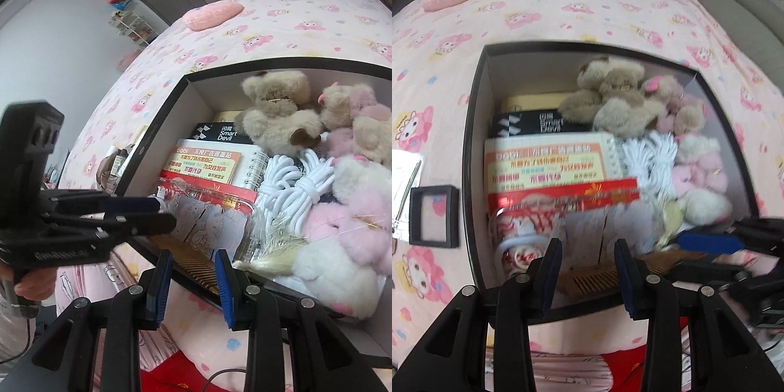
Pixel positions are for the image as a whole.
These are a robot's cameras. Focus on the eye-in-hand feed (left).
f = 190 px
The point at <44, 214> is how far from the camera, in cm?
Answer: 10.2 cm
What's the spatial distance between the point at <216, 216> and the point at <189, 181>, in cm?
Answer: 5.8 cm
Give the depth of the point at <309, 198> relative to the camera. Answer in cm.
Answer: 13.2 cm
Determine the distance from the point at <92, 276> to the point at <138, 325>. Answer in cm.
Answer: 27.7 cm
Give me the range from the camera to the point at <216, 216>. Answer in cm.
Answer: 17.0 cm
